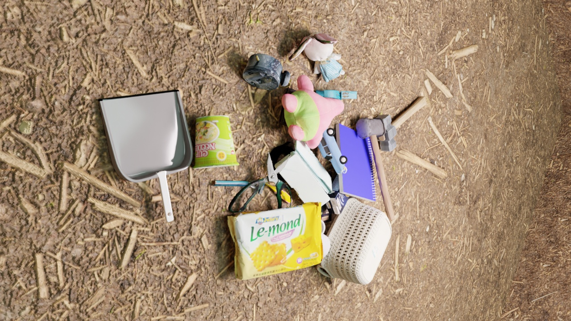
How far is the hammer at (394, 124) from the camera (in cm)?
143.7
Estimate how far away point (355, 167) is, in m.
1.222
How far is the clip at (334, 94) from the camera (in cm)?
114.6
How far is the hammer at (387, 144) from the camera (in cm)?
125.9
